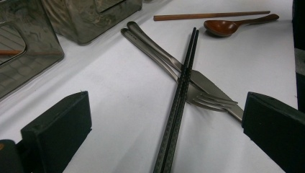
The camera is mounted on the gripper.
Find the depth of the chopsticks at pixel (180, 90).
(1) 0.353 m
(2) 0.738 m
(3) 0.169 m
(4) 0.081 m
(3) 0.169 m
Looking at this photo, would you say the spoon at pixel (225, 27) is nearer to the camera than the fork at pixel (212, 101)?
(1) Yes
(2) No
(2) No
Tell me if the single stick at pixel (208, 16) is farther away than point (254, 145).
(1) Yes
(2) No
(1) Yes
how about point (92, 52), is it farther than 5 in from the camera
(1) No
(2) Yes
(2) Yes
